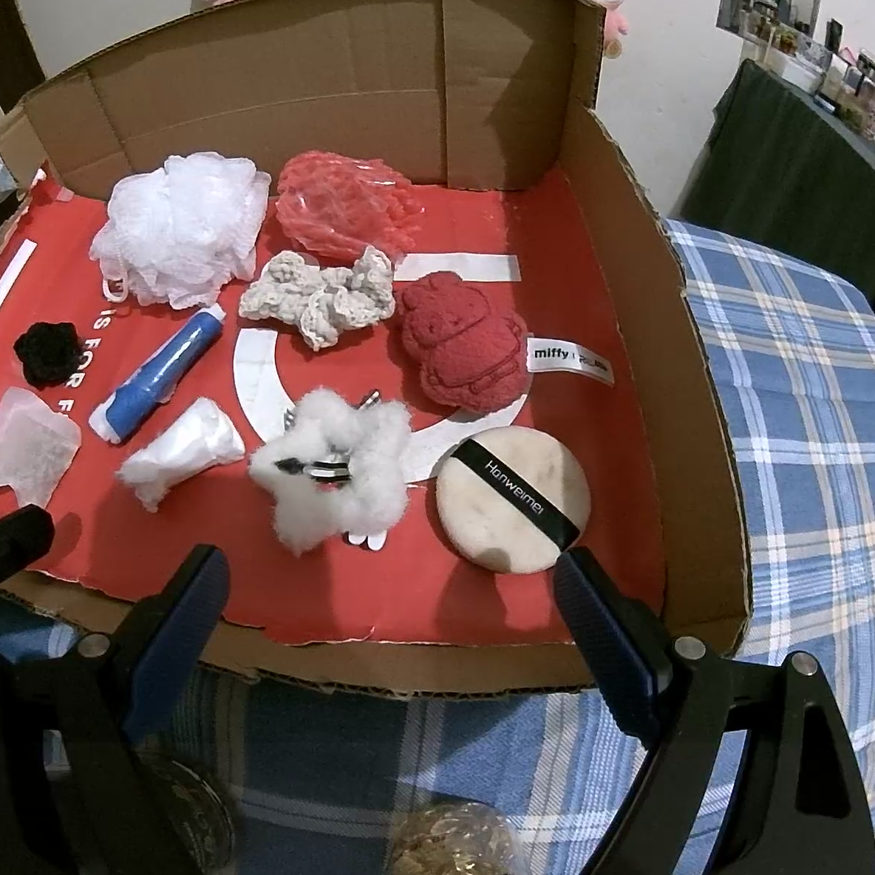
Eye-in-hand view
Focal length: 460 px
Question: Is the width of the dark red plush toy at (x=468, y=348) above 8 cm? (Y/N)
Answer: N

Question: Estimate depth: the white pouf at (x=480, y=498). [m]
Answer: 0.15 m

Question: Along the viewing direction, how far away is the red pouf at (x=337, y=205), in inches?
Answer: 8 in

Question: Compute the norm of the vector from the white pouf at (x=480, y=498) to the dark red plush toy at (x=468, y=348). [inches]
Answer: 2 in

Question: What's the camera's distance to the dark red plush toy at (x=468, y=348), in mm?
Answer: 159 mm

